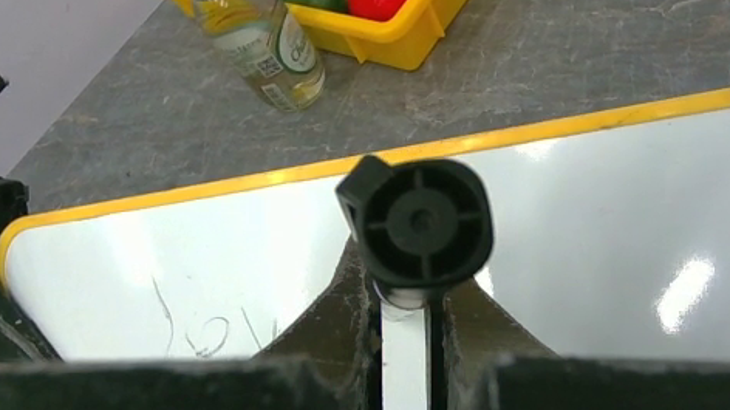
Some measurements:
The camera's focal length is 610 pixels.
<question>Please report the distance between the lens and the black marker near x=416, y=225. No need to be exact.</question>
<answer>3 in</answer>
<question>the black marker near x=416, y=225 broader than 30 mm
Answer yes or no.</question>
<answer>no</answer>
